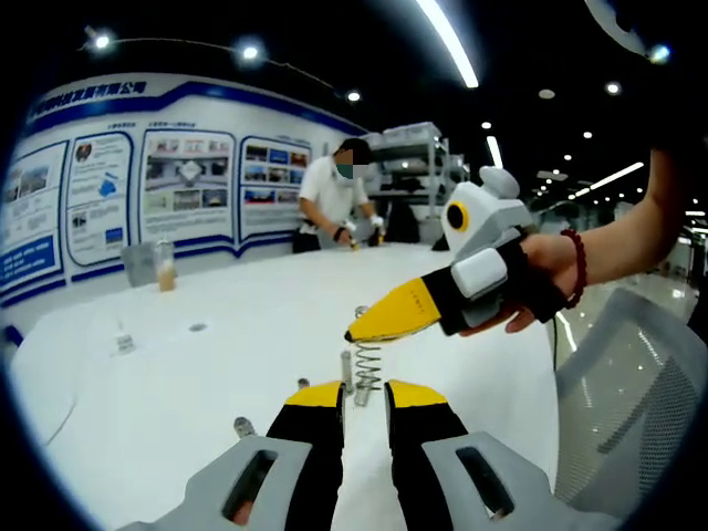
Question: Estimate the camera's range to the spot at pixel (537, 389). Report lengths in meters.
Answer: 0.215 meters

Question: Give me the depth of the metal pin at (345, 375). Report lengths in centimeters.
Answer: 25.2 centimeters

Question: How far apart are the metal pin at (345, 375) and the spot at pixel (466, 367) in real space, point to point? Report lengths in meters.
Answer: 0.177 meters

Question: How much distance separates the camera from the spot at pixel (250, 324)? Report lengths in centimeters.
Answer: 43.0 centimeters

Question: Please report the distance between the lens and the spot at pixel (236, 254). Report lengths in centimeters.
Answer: 211.9 centimeters

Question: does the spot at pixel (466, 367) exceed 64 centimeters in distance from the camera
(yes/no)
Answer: No

